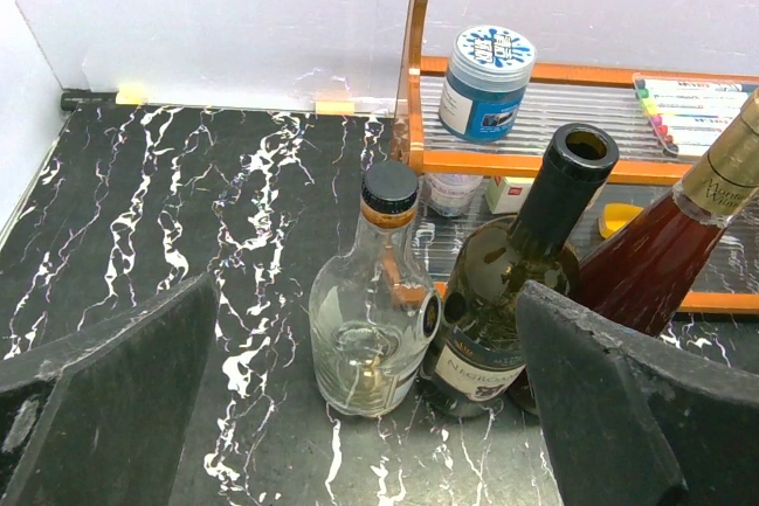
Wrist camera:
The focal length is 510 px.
> In a NumPy image array indexed as img[row, col] with row 0 at the top, is the row index of the blue-lidded jar larger than that of the dark wine bottle located at (640, 271)?
no
> To bring the dark wine bottle located at (640, 271) toward the blue-lidded jar, should the gripper drag it rightward in the image?
no
> In a mirrored, selfie-style preview of this shot, which way from the dark wine bottle located at (640, 271) is the blue-lidded jar: left or right?
right
